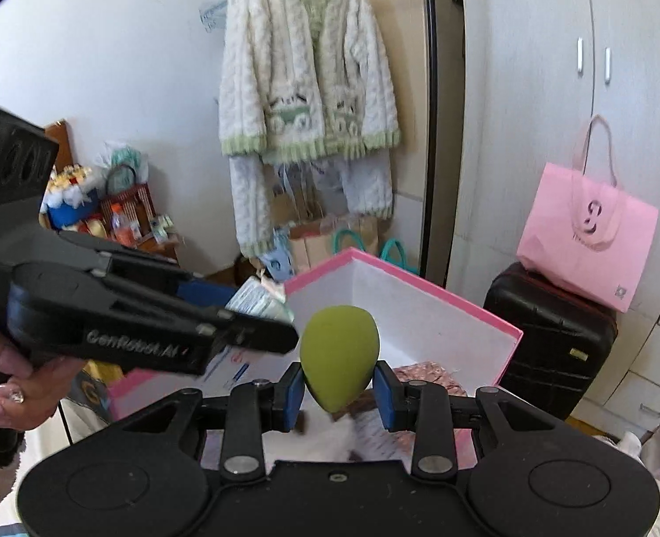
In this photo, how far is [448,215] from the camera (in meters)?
1.160

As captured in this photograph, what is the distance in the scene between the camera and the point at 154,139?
116.2 cm

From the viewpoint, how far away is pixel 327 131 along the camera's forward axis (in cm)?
89.7

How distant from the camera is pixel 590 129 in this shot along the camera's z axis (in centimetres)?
54.4

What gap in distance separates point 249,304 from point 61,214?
1.139m

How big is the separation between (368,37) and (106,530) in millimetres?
1099

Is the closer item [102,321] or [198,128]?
[102,321]

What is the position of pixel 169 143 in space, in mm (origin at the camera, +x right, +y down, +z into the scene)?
(-682, -545, 1212)

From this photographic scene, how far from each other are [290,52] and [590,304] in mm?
1000

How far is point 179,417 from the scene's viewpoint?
7.0 cm

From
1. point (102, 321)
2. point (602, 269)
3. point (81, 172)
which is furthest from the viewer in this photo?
point (81, 172)

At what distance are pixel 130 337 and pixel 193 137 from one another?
142.1cm

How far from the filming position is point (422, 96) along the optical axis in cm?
94.1

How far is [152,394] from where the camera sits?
0.228m

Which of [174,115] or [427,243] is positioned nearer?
[427,243]

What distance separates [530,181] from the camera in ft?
2.369

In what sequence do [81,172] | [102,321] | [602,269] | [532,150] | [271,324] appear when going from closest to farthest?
[102,321], [271,324], [602,269], [532,150], [81,172]

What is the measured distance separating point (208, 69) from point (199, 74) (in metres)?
0.044

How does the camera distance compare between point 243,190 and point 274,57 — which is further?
point 243,190

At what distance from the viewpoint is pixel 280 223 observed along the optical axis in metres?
1.453

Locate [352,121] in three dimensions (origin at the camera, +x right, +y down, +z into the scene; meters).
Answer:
(0.069, -0.461, 0.958)

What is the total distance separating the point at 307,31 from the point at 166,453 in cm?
98.5

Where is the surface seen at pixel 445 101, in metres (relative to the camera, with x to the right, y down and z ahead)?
(0.385, -0.574, 0.960)
